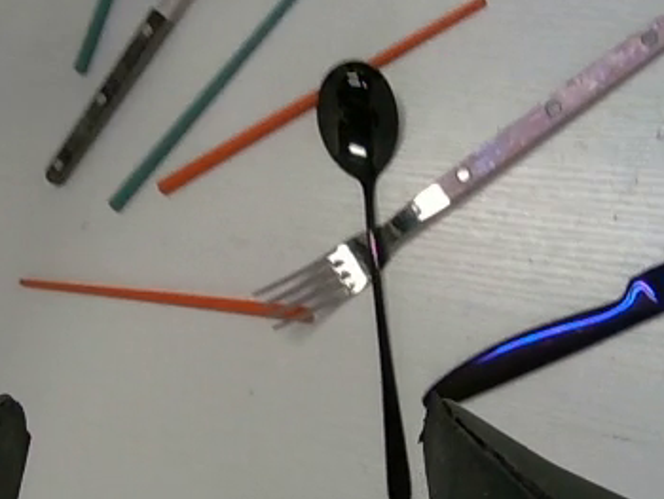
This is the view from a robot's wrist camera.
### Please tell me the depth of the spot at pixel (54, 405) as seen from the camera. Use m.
Approximately 0.411 metres.

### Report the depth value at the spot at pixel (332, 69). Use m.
The depth is 0.364 metres.

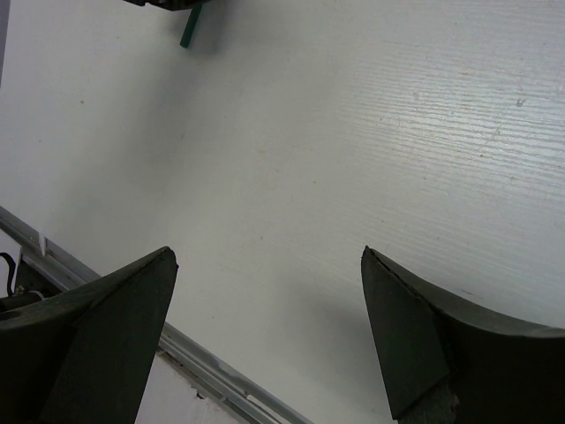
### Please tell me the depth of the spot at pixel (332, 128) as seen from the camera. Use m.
Approximately 0.281 metres.

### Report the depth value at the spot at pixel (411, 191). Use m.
The depth is 0.251 metres.

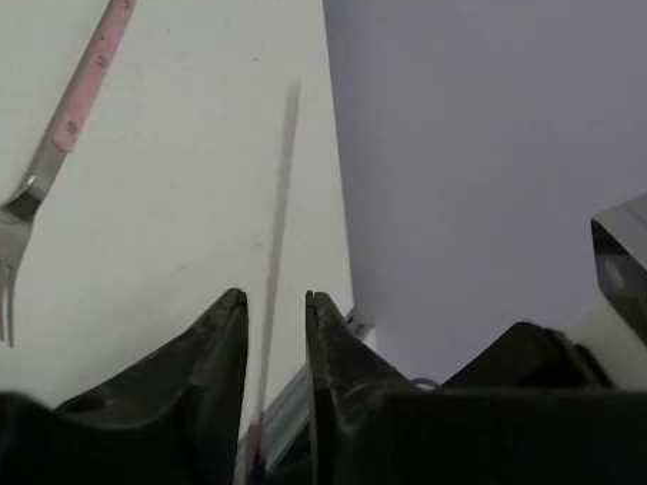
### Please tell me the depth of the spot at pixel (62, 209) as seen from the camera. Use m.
Approximately 0.281 metres.

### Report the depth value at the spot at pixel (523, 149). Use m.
The depth is 0.674 metres.

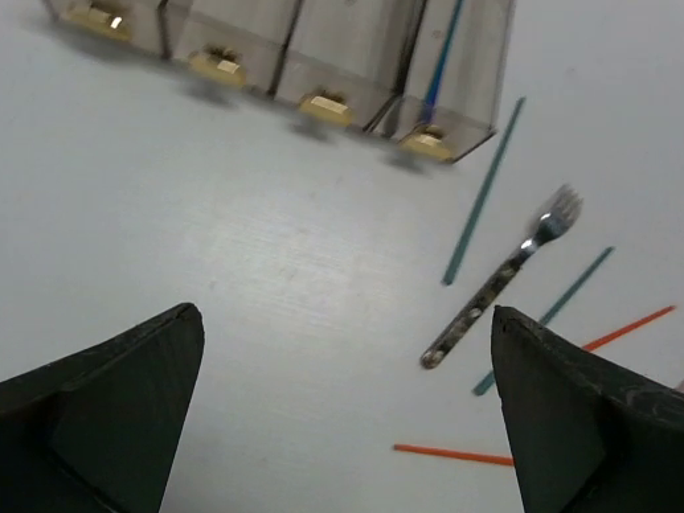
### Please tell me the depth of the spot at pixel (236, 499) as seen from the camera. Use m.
Approximately 0.345 metres.

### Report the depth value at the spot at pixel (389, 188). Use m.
The depth is 0.413 metres.

